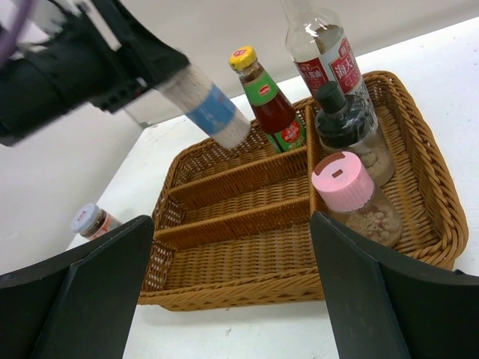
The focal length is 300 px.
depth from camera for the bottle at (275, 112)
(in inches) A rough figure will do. It's 15 in away.
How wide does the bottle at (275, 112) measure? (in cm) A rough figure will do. Roughly 4 cm.
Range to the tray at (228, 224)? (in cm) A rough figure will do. I'd estimate 40 cm.
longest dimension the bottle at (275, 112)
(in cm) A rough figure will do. Probably 15 cm.
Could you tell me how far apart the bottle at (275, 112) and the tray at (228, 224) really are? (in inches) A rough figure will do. ~6 in
